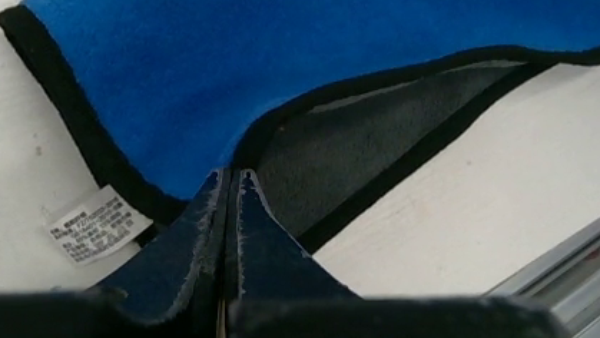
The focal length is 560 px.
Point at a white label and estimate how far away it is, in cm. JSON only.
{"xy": [96, 225], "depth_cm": 20.2}
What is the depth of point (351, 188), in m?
0.24
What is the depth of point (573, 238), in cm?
27.9
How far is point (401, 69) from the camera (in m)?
0.24
